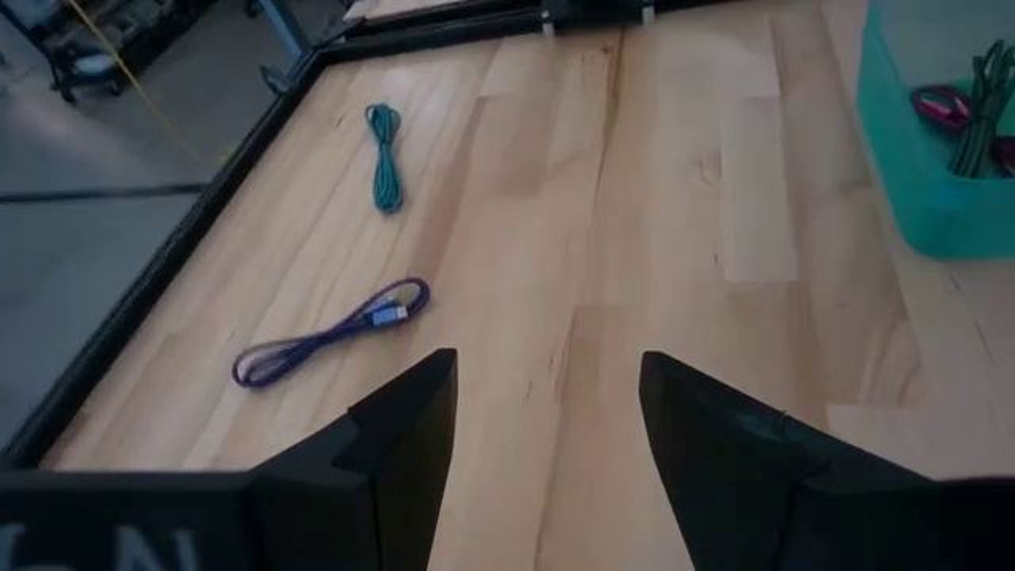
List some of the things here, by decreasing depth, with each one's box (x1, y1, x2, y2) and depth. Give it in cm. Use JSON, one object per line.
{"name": "teal cable", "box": [365, 103, 403, 214], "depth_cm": 52.6}
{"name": "purple cable", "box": [232, 278, 430, 389], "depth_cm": 37.4}
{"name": "teal plastic bin", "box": [856, 0, 1015, 259], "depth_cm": 36.4}
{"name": "dark green cable", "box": [948, 41, 1015, 178], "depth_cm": 33.7}

